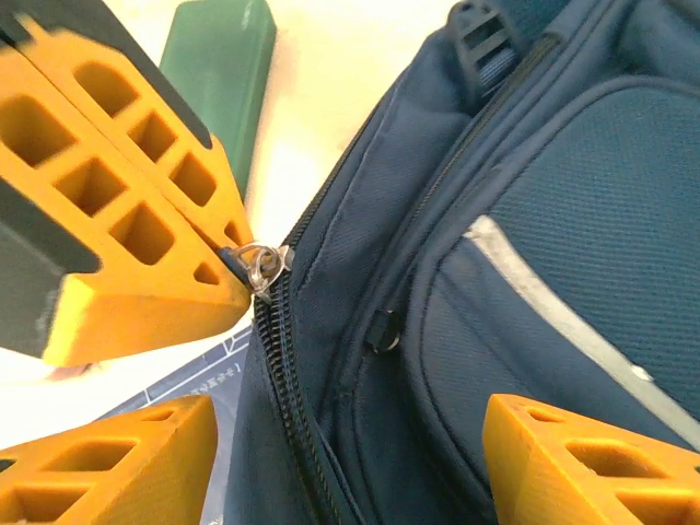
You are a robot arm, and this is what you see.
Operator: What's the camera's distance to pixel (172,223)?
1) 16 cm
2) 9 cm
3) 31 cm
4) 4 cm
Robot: 2
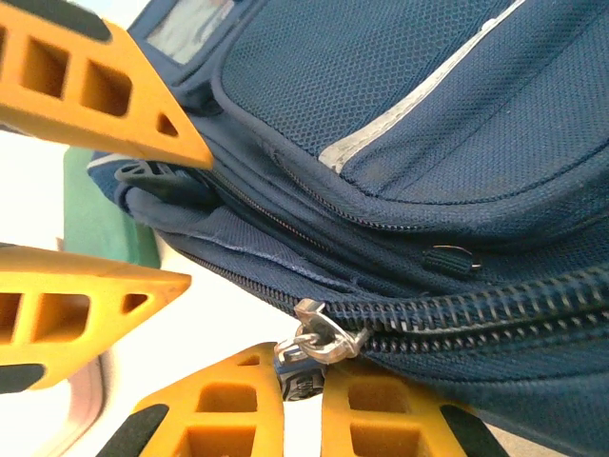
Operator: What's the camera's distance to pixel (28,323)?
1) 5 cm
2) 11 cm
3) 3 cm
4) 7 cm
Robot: 4
